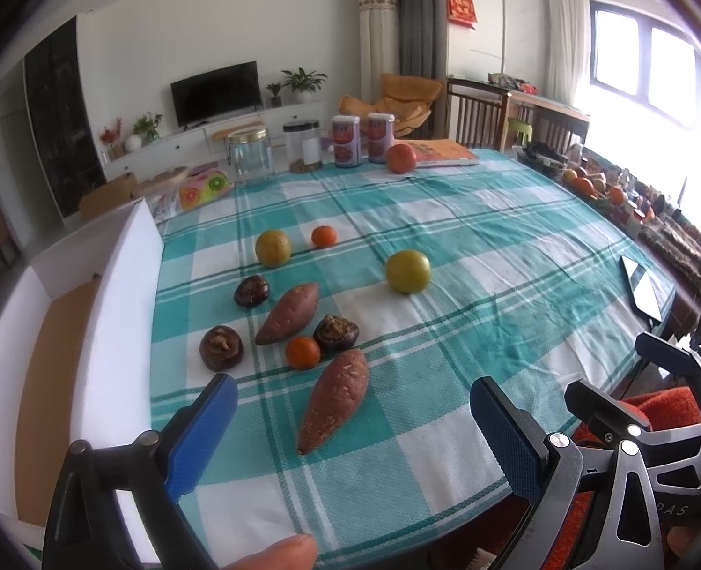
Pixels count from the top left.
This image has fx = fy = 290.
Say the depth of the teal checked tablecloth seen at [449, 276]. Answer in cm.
Close to 35.3 centimetres.
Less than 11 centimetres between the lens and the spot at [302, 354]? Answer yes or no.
no
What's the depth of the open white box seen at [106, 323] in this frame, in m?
Estimated at 0.193 metres.
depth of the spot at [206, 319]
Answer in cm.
Looks like 31.3 centimetres.
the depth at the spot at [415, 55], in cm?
Roughly 200.7 centimetres.
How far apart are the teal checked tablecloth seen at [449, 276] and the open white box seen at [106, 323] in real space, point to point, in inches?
They're about 15.2 inches apart.
